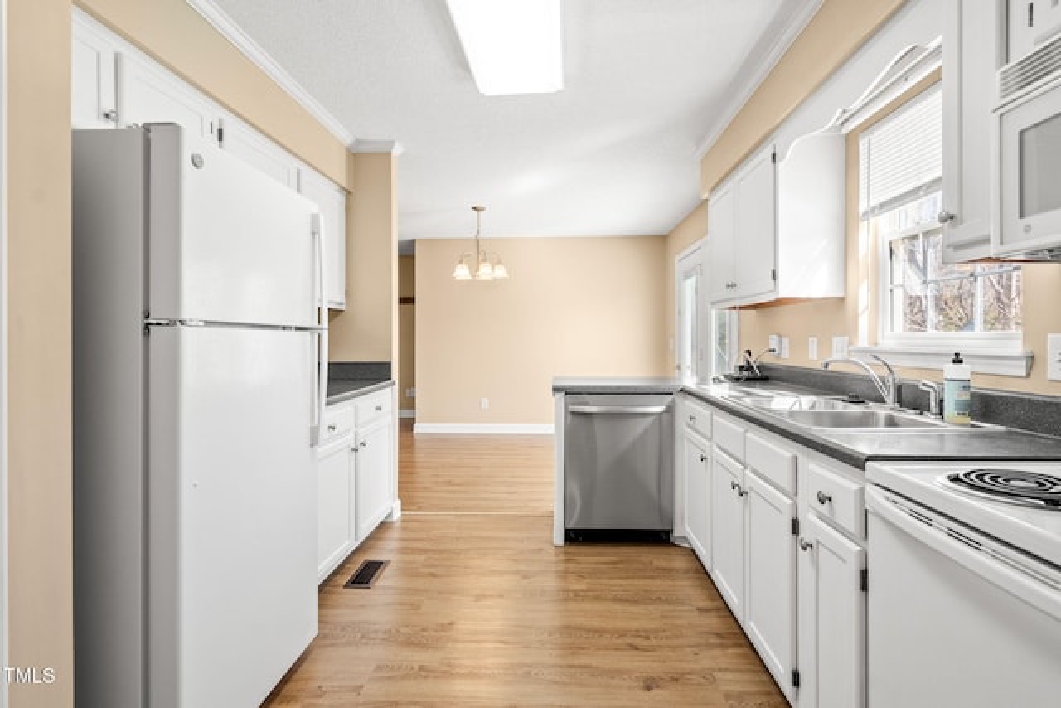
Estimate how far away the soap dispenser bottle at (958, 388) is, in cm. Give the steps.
Opposite edges: (958, 351), (956, 424)
Physical size ≈ 20.3 cm
Size in pixels = √((958 − 956)² + (424 − 351)²) = 73 px
Focal length ≈ 560 px
Distance from the camera = focal length × physical size ÷ size in pixels = 560 × 20.3 ÷ 73 = 155.7 cm
